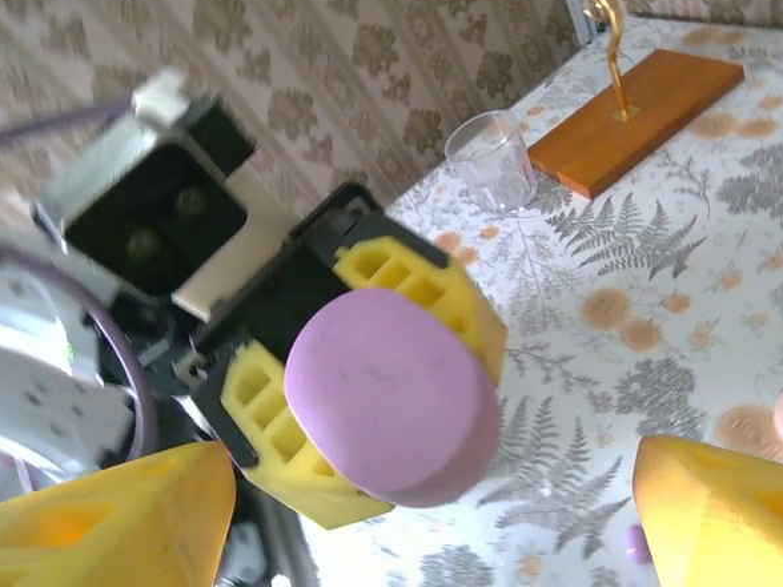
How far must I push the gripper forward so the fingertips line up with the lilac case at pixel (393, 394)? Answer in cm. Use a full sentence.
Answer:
Measured along the approach axis, the fingertips are short of the lilac case at pixel (393, 394) by 2.3 centimetres.
